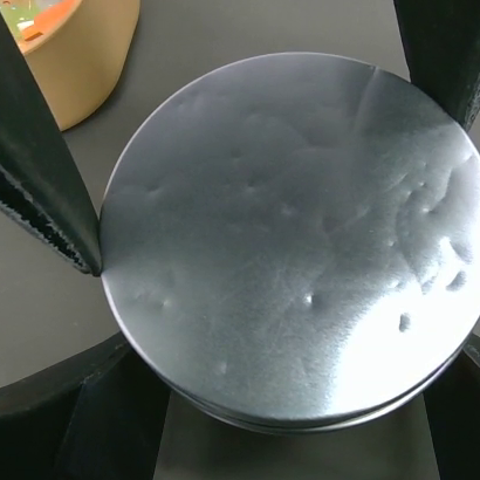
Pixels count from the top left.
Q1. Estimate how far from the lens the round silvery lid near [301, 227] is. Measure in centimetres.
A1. 8.9 cm

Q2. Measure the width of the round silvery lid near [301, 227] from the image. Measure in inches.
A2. 3.1 in

